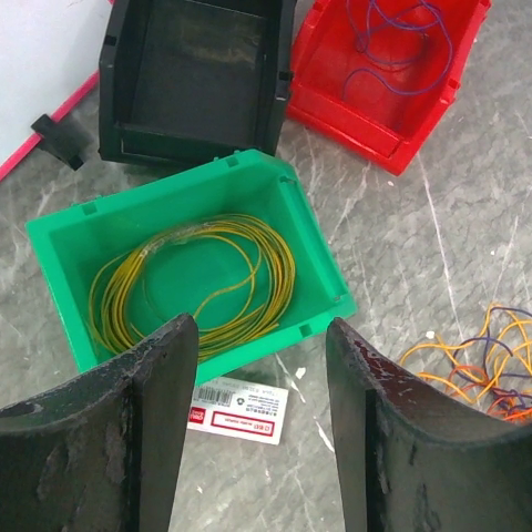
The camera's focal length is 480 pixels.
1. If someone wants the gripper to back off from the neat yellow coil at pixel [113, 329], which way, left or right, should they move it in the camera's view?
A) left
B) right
B
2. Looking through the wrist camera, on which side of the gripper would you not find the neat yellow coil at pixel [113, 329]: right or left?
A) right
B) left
A
